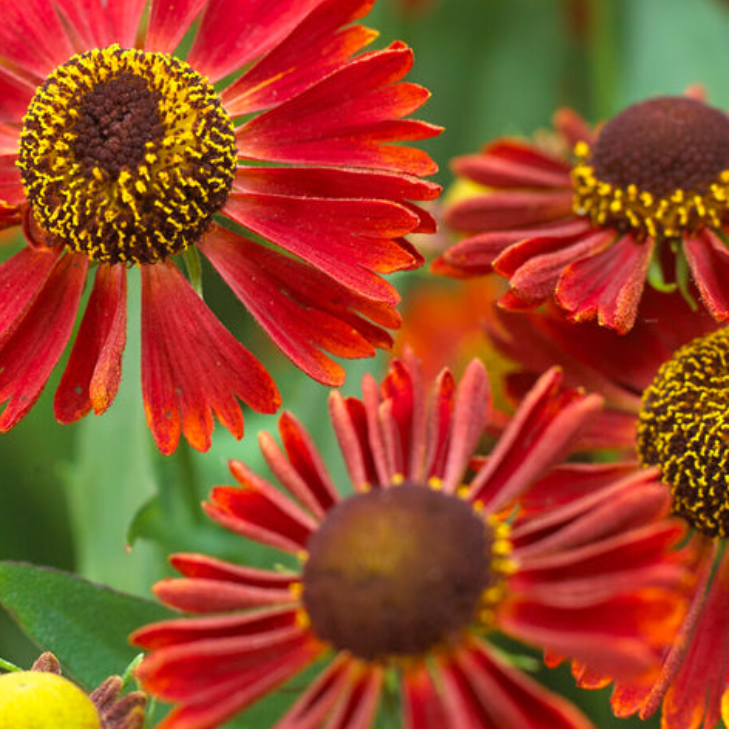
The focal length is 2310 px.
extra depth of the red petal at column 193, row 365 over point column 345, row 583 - 3.0 centimetres
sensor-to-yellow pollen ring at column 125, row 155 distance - 19.9 centimetres
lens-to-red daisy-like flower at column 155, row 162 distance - 19.8 centimetres
